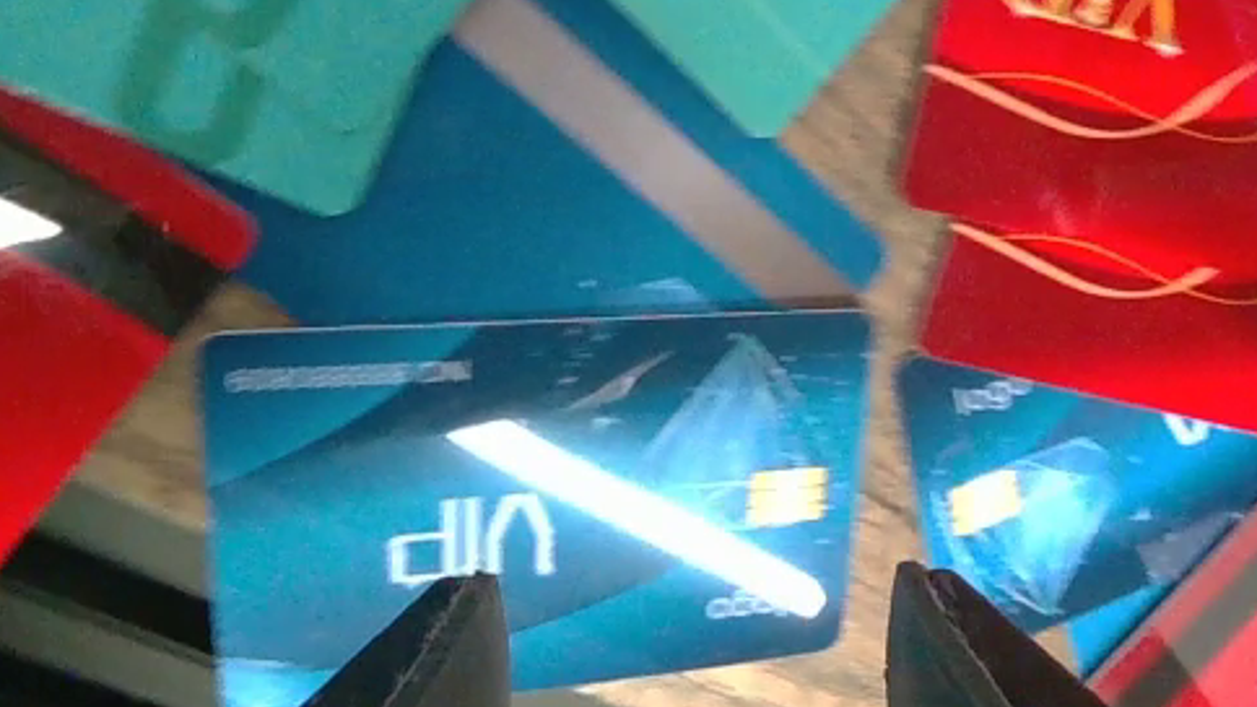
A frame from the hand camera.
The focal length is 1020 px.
Tracing a straight line with your finger from the blue card located at (645,471) toward the red VIP credit card located at (1169,32), do you move left or right?
right
After the wrist spins the camera half a turn around its viewing axis, where would the blue card located at (645,471) be relative to the red VIP credit card located at (1169,32): left or right?
right
If pixel rows were numbered from the bottom of the photo upward, which of the blue card located at (645,471) or the red VIP credit card located at (1169,32) would sit on a higher-numbered row?
the red VIP credit card
If this picture were rotated 90 degrees counterclockwise, which of the blue card located at (645,471) or the red VIP credit card located at (1169,32) would be further left?
the red VIP credit card
